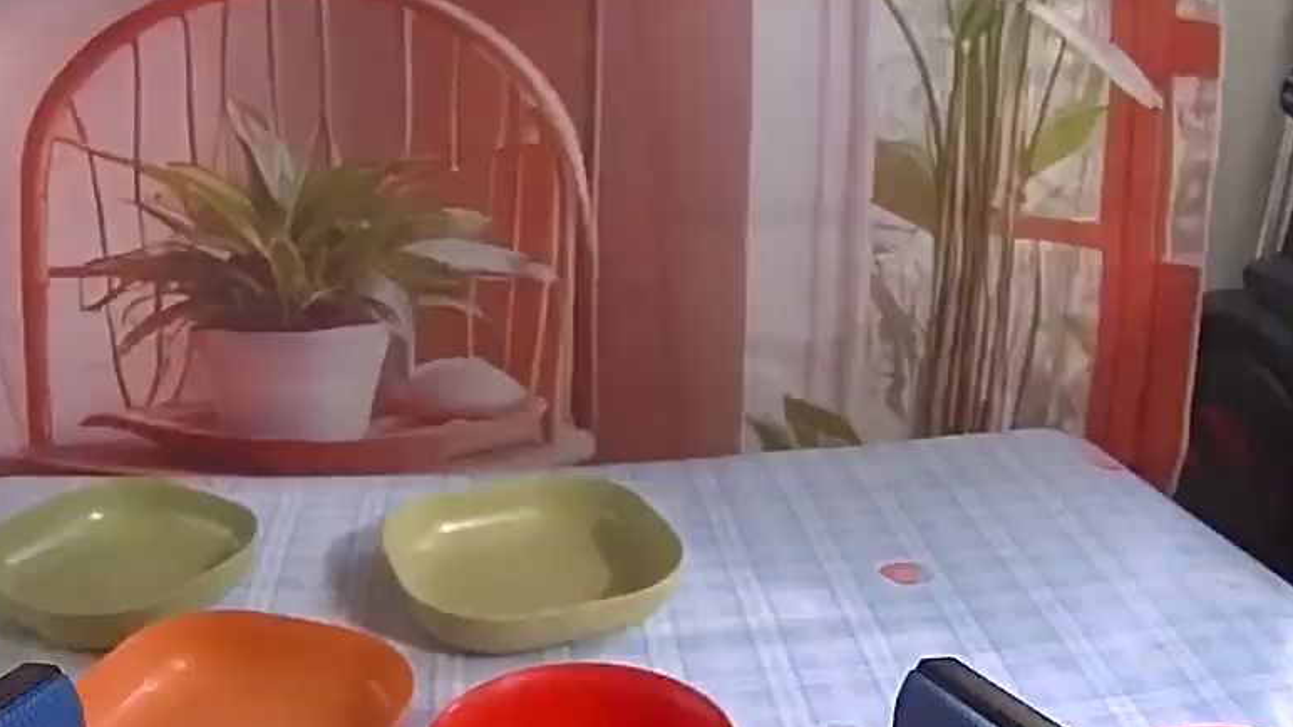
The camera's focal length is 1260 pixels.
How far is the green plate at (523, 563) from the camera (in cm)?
66.6
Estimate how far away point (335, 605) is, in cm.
65.5
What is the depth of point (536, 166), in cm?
86.3
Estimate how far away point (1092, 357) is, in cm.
91.2
